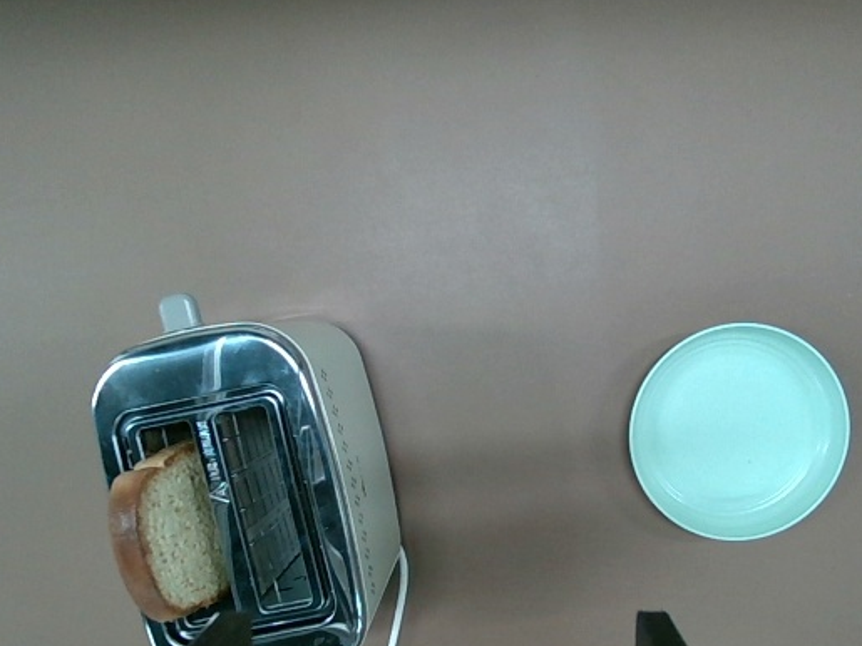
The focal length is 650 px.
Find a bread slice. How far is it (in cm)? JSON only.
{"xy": [164, 529], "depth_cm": 40.7}
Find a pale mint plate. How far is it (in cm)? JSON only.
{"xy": [740, 415], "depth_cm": 59.7}
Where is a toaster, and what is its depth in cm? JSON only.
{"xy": [271, 402], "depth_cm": 42.2}
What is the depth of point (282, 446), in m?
0.426
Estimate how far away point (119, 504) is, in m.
0.387
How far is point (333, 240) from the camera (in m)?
0.590
